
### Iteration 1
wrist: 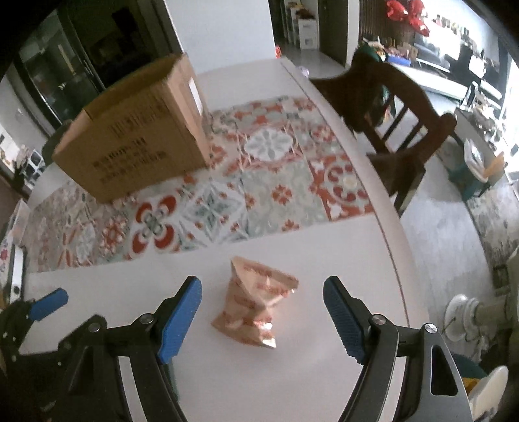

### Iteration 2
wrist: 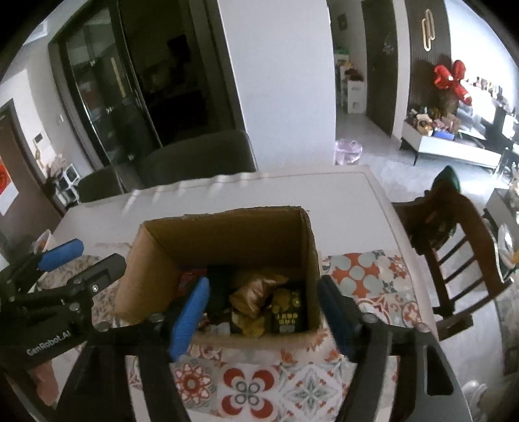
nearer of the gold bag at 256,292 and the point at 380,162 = the gold bag at 256,292
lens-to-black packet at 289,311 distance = 27 cm
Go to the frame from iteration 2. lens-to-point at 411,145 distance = 158 cm
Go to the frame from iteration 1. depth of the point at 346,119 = 52 cm
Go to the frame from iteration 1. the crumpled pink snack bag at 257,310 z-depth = 15 cm
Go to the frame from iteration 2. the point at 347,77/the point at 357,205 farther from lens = the point at 347,77
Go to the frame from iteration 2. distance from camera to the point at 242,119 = 113 cm
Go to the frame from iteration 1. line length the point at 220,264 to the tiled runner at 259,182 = 11 cm
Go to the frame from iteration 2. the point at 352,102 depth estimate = 258 cm
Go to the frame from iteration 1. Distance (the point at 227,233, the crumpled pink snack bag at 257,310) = 10 cm
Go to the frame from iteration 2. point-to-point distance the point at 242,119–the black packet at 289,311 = 118 cm
